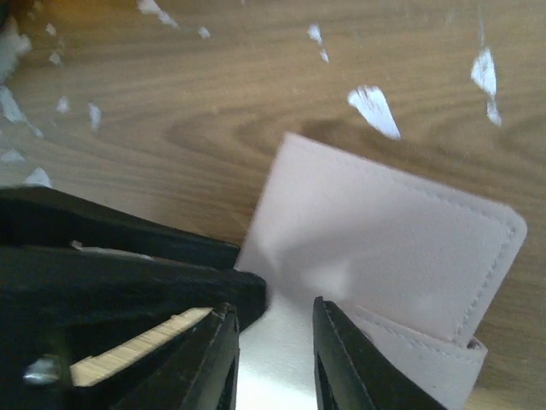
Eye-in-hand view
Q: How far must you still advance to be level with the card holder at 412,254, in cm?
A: 0.8cm.
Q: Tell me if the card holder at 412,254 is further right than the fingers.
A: Yes.
